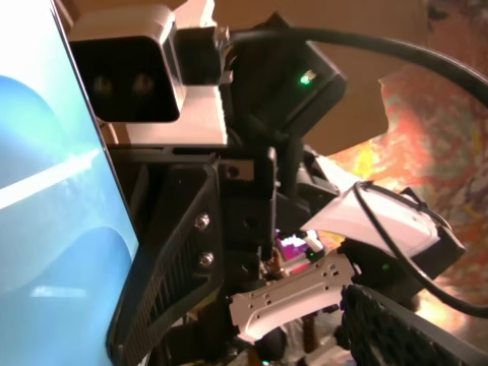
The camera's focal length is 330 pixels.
what in-plane offset gets the end effector aligned with the phone in the wrist cam view
In cm, please. Roughly is fine. Reply in plain English. Answer: You point straight at the phone after moving 4 cm left and 2 cm up.
I want to know how far the phone is from the camera. In cm, please. Roughly is fine. Reply in plain English. Answer: The depth of the phone is 9 cm.
